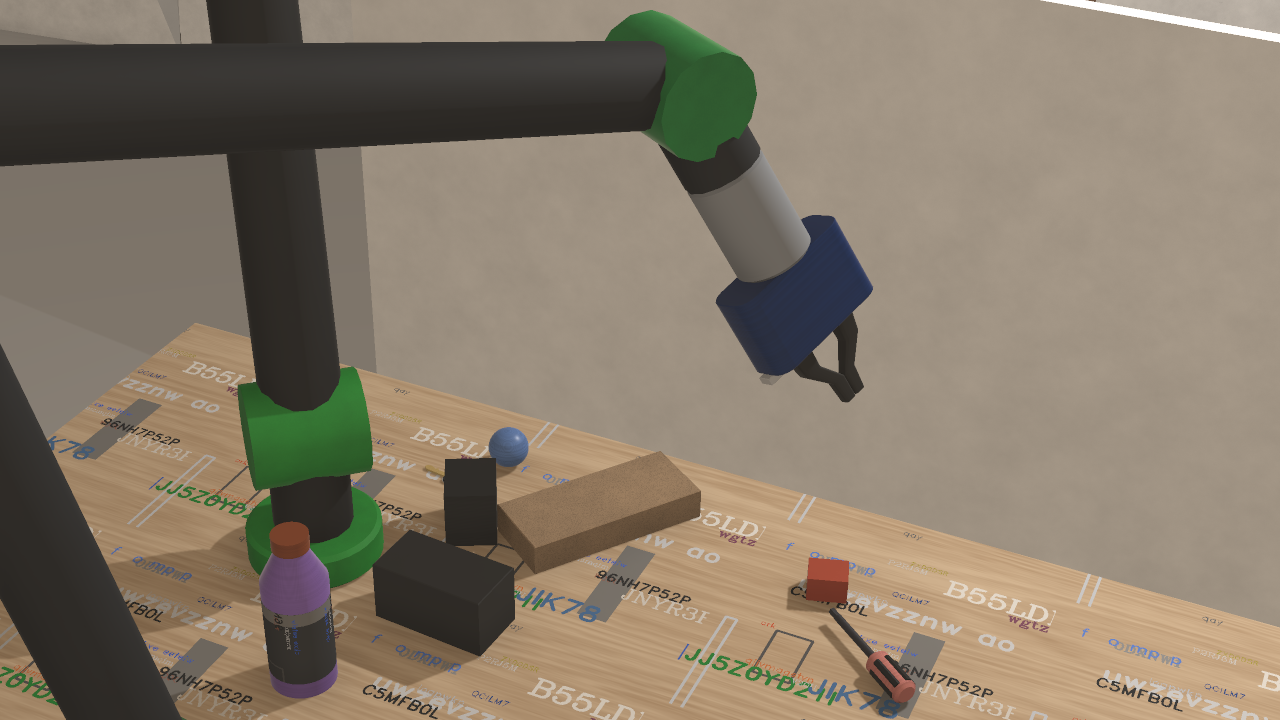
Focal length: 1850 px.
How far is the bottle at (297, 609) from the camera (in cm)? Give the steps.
Actual size: about 5.4 cm
Edge pixels: (262, 613), (331, 606)
Apparent size = sqrt((331 - 262)^2 + (613 - 606)^2) = 69 px
Distance = focal length * actual size / apparent size = 1850 * 5.4 / 69 = 144.8 cm
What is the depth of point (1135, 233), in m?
1.84
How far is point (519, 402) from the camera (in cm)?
229.9
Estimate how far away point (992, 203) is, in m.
1.89
